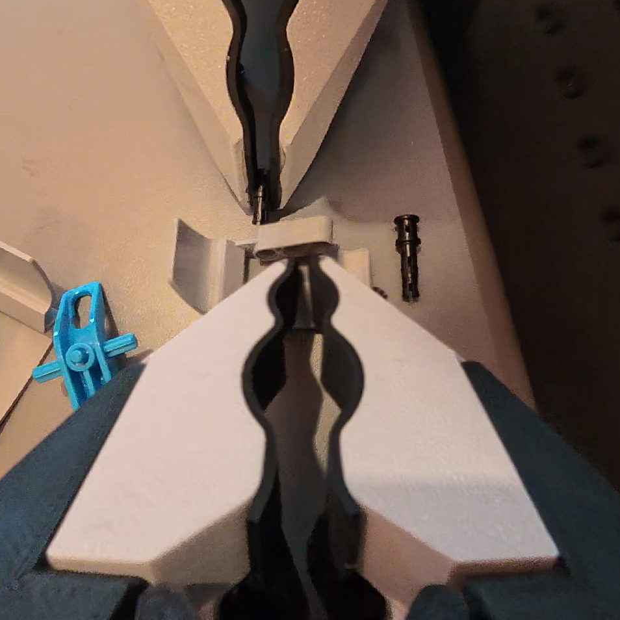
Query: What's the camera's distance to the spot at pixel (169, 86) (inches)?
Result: Roughly 7 inches.
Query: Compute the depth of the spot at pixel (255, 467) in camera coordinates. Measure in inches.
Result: I'd say 3 inches.
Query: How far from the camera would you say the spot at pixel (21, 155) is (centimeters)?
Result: About 17 centimeters.
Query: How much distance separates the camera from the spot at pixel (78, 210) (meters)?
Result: Maybe 0.16 meters.
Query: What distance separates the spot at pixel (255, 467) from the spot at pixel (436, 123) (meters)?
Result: Roughly 0.13 meters.
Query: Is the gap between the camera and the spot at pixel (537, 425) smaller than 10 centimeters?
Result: Yep.
